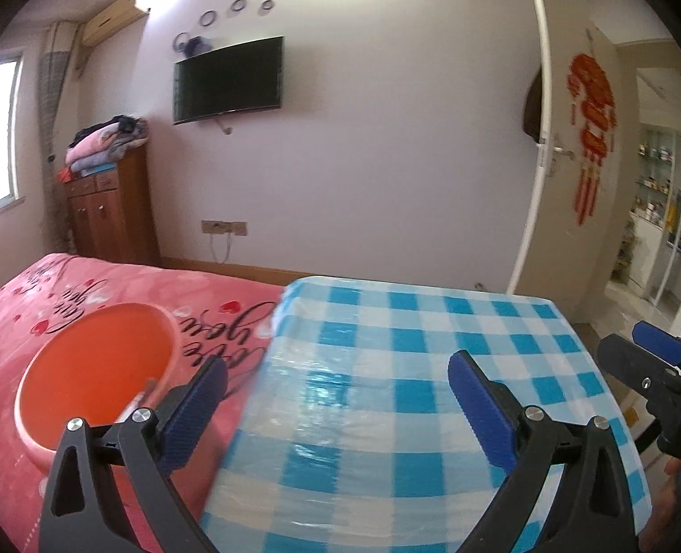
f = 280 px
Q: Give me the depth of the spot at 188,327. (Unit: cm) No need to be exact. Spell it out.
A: Fifty-six centimetres
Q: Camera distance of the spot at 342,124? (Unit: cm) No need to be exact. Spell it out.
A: One hundred twenty-seven centimetres
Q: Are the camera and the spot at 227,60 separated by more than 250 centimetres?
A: Nope
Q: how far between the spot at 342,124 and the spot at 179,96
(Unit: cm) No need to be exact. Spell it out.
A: One hundred one centimetres
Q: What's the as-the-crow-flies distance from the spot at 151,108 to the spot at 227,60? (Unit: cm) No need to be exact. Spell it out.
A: Seventy-one centimetres
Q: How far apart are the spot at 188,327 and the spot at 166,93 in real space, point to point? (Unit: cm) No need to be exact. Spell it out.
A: One hundred sixty-eight centimetres
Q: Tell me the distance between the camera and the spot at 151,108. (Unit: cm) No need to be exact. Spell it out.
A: One hundred twenty-nine centimetres
